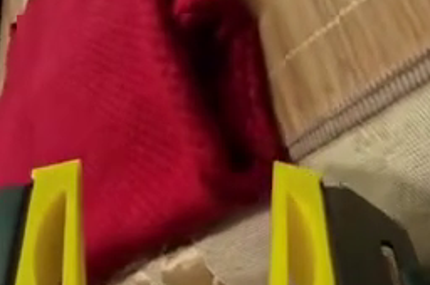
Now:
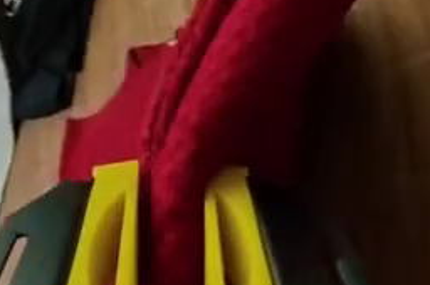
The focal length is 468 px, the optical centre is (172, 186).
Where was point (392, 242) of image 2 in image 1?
hidden
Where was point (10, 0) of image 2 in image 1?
out of view
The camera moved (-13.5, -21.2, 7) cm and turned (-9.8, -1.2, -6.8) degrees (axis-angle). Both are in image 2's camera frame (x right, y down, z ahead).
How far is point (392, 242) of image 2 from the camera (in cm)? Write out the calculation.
In image 1: hidden, so can't triangulate
Depth ≈ 26.9 cm
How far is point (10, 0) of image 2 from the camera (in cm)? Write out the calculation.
In image 1: out of view, so can't triangulate
Depth ≈ 73.3 cm
